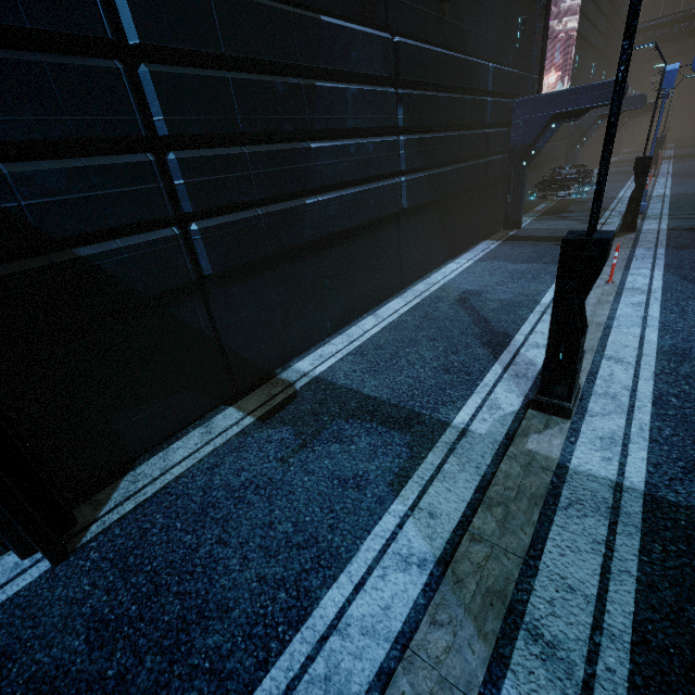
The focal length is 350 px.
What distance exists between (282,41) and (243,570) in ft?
24.5

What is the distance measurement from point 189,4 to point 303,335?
528 centimetres

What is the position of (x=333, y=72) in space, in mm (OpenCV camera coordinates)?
(-256, -5183, 6543)

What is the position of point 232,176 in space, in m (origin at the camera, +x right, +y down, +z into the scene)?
(-1.77, -2.65, 5.38)

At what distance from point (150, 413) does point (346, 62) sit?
287 inches

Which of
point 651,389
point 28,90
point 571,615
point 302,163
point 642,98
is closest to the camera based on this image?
point 571,615

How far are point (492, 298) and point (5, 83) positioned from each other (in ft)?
30.4

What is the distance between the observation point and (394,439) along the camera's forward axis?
16.5 feet

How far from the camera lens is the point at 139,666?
301cm

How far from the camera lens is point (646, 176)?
1197cm

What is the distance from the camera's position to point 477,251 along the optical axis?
1332cm

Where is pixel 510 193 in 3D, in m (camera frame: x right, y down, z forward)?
(7.09, -6.66, 15.07)

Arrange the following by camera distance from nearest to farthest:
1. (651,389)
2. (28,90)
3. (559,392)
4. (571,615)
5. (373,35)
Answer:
1. (571,615)
2. (28,90)
3. (559,392)
4. (651,389)
5. (373,35)

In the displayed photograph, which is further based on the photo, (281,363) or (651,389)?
(281,363)

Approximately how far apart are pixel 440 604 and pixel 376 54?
9.39 metres

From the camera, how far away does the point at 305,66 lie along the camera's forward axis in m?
6.01

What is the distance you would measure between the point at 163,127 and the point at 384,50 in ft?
18.2

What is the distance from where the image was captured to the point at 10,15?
3.32 m

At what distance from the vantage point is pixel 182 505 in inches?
176

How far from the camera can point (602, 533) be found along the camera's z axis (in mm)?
3498

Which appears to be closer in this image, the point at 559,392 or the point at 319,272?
the point at 559,392

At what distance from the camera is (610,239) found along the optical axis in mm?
3816

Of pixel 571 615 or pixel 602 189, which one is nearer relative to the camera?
pixel 571 615
